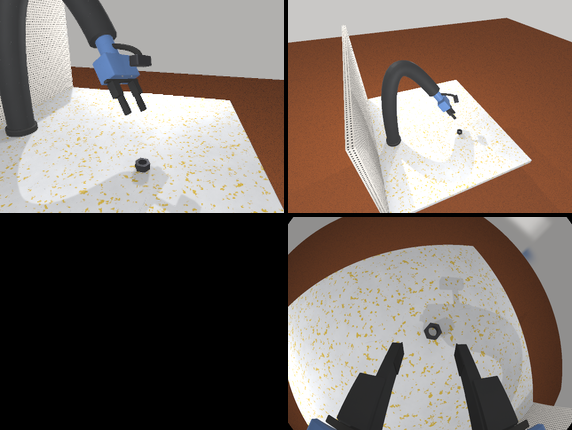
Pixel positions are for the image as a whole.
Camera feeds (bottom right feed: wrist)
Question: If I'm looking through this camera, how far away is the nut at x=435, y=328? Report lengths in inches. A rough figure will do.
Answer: Around 9 inches.

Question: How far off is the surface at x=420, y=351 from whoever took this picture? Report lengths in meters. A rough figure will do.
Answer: Its depth is about 0.22 meters.

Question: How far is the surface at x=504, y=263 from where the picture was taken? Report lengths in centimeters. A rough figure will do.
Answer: Estimated at 165 centimeters.

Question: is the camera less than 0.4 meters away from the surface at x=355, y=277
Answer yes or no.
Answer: Yes

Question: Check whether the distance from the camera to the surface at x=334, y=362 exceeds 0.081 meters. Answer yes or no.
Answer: Yes

